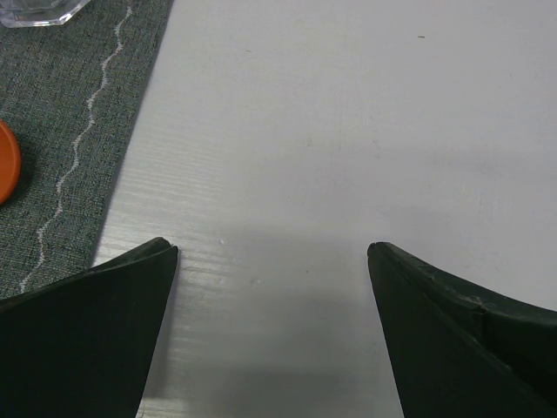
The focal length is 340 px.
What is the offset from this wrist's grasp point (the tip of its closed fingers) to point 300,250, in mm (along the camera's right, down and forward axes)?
(14, 2, 11)

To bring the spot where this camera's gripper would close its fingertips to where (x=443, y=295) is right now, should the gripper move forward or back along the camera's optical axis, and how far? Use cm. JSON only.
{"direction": "back", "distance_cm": 6.2}

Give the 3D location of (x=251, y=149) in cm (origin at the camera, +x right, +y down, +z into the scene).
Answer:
(-1.2, -2.9, 17.2)

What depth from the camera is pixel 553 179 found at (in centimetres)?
19.0

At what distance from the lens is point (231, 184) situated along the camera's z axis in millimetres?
165

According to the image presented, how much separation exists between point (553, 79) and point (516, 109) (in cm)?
3.9

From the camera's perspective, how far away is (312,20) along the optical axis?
0.659 feet

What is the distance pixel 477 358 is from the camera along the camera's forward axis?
7.1 cm

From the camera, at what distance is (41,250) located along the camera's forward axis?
14.5 centimetres

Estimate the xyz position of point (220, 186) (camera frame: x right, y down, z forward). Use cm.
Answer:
(-2.7, -0.9, 16.4)

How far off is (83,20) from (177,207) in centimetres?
11.6

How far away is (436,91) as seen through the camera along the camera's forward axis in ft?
0.65

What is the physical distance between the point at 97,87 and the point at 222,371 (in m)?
0.15

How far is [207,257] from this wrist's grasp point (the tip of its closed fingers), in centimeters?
2.9

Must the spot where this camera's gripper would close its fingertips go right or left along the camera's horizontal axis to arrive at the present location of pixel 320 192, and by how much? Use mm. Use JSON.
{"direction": "right", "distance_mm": 25}

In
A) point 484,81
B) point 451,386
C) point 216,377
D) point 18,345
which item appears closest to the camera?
point 18,345

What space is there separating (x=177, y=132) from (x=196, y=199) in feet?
0.12

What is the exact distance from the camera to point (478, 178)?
0.18 meters

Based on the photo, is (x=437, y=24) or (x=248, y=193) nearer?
(x=248, y=193)

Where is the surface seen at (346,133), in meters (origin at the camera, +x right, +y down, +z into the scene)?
(0.037, -0.039, 0.181)

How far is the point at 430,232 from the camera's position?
17.1 centimetres

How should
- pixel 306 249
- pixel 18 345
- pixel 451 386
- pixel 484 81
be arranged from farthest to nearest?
pixel 484 81
pixel 306 249
pixel 451 386
pixel 18 345

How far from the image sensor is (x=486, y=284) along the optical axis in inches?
6.60

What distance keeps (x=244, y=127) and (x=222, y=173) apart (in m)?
0.03

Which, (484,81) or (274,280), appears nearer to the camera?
(274,280)

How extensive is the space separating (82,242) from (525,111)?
25.0 cm

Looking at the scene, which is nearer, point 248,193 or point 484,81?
point 248,193
